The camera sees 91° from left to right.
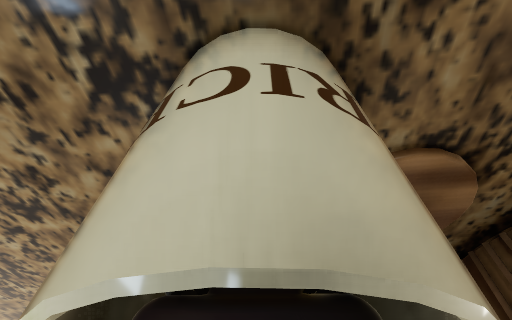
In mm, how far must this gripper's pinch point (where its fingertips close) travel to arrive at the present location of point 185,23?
77

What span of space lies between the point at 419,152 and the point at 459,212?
0.078m

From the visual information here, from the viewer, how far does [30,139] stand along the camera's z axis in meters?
0.165

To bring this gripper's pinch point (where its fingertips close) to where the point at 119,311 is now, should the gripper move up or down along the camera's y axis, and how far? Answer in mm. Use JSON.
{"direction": "down", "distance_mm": 47}

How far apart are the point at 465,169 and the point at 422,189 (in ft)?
0.093

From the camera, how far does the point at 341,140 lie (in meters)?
0.054

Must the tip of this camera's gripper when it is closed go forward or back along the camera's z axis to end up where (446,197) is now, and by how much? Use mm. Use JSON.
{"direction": "forward", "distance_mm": 66}

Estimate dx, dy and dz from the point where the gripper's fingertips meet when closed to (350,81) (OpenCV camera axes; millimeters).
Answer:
(51, -46, 18)

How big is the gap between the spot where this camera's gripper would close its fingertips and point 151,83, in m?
0.078

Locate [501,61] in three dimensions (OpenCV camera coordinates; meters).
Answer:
(0.128, -0.051, 0.131)

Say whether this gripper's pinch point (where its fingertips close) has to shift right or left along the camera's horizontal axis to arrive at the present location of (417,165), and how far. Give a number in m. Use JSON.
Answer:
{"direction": "right", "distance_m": 0.106}

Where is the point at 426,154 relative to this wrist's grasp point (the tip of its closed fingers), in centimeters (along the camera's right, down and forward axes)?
(10.9, -0.7, 4.2)

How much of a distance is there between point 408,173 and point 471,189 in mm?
53

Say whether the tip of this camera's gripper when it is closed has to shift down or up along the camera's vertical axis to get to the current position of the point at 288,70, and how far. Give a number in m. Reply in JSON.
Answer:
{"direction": "up", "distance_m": 0.032}

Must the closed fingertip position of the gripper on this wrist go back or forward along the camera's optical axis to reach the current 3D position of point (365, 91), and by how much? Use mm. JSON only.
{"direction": "forward", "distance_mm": 22}

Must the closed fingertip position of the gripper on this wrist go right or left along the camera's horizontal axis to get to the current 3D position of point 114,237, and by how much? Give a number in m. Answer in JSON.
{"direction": "left", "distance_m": 0.023}

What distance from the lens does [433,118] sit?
6.00 inches

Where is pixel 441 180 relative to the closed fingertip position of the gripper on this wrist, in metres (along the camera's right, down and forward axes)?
(0.128, 0.011, 0.054)

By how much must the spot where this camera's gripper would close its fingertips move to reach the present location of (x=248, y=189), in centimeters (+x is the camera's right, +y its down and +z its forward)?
(-0.3, 0.1, -8.1)

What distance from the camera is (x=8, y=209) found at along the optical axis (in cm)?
21.2
